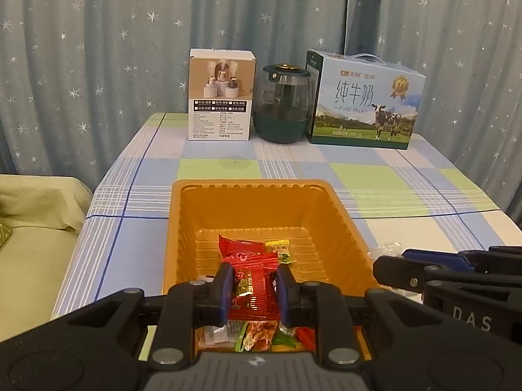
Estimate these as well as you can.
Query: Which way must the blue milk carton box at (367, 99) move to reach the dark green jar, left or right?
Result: Left.
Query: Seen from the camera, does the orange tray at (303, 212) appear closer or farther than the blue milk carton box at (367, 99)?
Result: Closer.
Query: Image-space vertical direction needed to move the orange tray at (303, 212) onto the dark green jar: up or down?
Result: Up.
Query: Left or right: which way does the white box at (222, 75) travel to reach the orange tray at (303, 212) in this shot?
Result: Right.
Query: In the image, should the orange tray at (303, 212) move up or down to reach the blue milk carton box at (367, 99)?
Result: Up.
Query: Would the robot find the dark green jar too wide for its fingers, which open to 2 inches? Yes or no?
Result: Yes.
